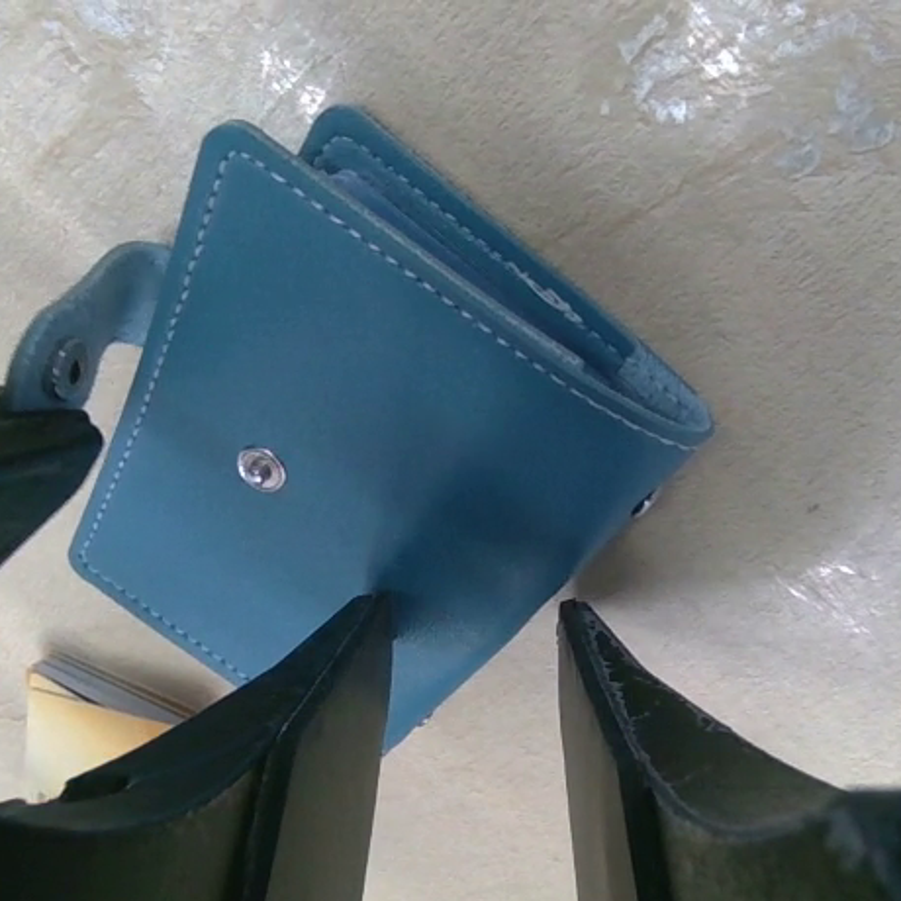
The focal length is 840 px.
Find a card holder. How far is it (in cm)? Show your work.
Pixel: (402, 429)
Edges: (159, 291), (540, 605)
Span in pixels = sqrt((540 - 159)^2 + (605 - 291)^2) = 494 px
Physical span: about 7.7 cm
Depth = focal length * physical span / span in pixels = 840 * 7.7 / 494 = 13.1 cm
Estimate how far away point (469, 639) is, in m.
0.148
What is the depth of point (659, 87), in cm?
11.0
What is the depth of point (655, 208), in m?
0.117
